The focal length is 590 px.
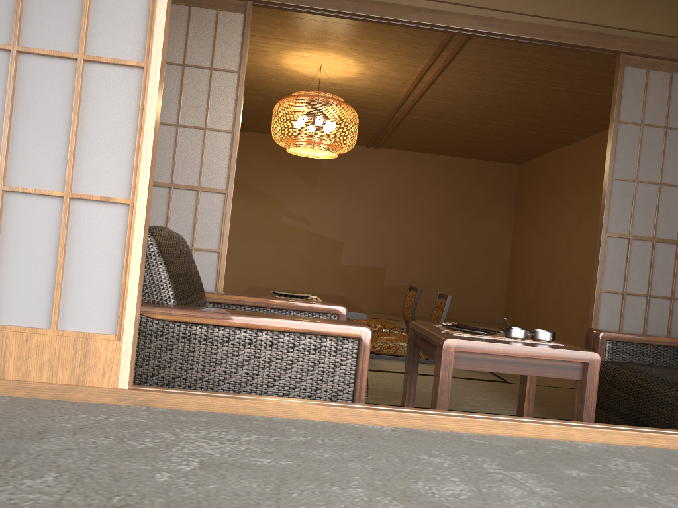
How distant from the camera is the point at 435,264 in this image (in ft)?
29.5

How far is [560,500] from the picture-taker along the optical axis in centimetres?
93

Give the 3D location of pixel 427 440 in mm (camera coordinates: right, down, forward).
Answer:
(177, 351, 1176)

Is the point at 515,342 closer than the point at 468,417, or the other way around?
the point at 468,417

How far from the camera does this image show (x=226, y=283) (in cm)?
874

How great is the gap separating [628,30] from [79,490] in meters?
3.33

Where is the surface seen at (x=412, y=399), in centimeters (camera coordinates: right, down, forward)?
(30, 54, 238)

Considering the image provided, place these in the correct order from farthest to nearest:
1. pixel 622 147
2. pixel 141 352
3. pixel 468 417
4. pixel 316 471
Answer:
pixel 622 147 > pixel 141 352 > pixel 468 417 > pixel 316 471

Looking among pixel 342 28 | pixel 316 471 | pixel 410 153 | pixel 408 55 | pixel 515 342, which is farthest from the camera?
pixel 410 153

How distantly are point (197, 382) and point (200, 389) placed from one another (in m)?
0.02

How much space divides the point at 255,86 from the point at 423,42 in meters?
2.31

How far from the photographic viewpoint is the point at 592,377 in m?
1.96

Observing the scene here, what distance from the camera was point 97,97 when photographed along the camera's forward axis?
2764mm

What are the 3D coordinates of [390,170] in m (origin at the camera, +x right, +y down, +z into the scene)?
(0.78, -1.45, 8.93)

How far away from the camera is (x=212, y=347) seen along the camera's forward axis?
1.72 meters

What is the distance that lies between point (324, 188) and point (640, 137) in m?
6.08

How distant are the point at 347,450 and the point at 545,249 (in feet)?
24.1

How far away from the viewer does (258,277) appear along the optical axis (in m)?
8.78

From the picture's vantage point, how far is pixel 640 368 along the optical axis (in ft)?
7.73

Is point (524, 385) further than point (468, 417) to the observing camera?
Yes

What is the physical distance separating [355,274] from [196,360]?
7212 millimetres

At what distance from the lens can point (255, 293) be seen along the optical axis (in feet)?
17.2

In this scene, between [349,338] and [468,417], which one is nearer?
[468,417]
